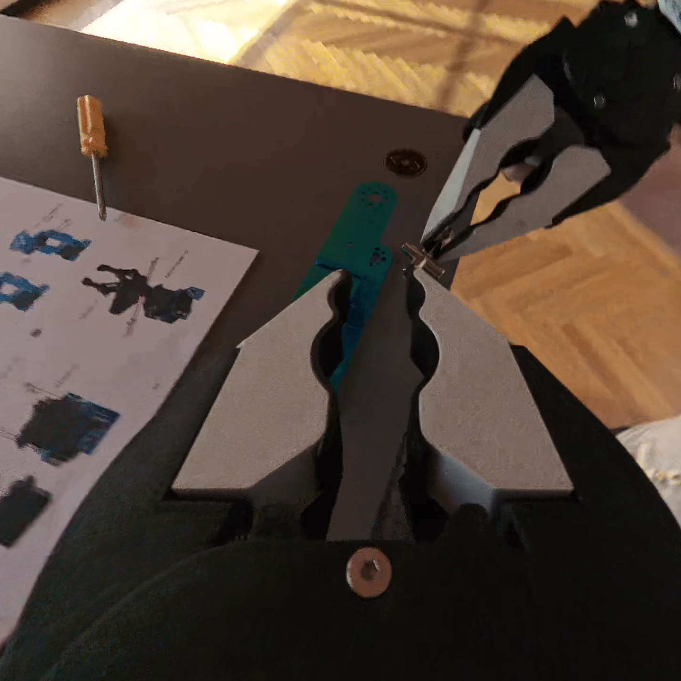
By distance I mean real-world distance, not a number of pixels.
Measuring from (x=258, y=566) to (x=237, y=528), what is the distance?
1.3cm

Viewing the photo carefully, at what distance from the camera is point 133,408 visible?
0.22m

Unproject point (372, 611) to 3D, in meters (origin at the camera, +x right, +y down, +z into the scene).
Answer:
(0.004, 0.033, 0.050)

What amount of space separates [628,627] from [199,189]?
321 mm

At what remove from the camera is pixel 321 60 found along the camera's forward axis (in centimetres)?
235.4

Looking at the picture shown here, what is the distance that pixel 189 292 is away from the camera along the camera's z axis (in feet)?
0.83

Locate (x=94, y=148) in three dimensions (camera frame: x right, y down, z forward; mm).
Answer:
(-187, -151, 304)

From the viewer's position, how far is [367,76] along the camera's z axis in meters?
2.26

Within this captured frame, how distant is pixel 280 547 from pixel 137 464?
1.34 inches

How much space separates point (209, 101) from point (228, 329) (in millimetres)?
238

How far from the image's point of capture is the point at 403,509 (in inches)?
7.59

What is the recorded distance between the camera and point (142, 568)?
0.200ft

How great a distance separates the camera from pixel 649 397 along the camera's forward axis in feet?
4.34

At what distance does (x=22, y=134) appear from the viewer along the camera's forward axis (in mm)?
334

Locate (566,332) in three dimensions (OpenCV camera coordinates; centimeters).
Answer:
(91.5, -3.8, 145.3)

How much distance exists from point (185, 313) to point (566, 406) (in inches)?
8.84

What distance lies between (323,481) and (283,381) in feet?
0.07

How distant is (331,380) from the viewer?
219mm
